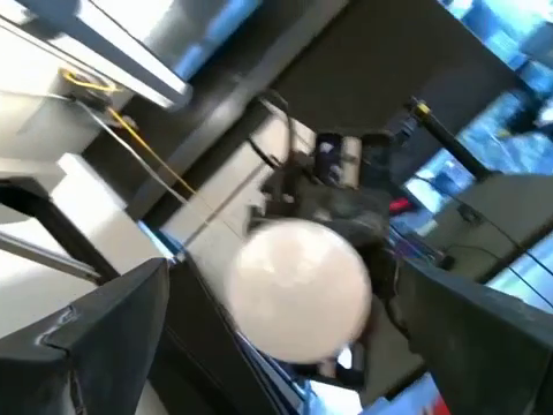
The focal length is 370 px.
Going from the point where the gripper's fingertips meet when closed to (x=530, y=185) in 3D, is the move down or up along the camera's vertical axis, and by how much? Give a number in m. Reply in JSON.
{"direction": "up", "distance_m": 0.082}

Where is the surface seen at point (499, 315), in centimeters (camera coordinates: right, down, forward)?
(4.1, 2.0, 7.1)

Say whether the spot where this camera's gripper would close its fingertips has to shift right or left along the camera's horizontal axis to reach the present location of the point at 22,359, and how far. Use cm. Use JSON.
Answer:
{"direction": "left", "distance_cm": 3.6}

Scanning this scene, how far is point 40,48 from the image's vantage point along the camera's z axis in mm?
2184

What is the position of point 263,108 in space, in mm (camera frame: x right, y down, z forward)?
(-125, -882, 3345)

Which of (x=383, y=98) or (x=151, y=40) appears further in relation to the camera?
(x=383, y=98)

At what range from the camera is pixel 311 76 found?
3.29m

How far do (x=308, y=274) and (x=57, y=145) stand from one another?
3.60m

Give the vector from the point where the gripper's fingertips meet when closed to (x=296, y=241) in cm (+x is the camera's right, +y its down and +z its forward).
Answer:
(0.5, -0.6, 3.8)

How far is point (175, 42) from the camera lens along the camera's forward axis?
2659 mm

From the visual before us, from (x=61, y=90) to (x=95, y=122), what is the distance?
675mm

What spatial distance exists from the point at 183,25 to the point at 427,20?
202.9cm

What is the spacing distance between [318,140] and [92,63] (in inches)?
59.04

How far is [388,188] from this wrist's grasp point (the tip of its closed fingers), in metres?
0.17

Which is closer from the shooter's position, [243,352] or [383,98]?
[243,352]

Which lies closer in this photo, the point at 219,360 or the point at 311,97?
the point at 219,360

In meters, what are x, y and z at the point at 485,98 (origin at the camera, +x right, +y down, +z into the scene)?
(1.704, -0.892, 3.172)

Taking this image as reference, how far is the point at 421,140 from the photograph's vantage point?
3.32 meters

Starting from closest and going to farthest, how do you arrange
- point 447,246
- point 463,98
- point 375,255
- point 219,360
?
point 375,255, point 447,246, point 219,360, point 463,98

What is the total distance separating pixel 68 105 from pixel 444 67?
3067mm

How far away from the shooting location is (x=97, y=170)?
11.473 ft

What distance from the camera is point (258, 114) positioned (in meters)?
3.35

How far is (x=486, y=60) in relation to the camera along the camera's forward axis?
124.71 inches

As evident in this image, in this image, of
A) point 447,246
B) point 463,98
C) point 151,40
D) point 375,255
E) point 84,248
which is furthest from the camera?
point 463,98

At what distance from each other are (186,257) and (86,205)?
3.564ft

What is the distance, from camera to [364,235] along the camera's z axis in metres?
0.22

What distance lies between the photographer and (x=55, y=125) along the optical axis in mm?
2879
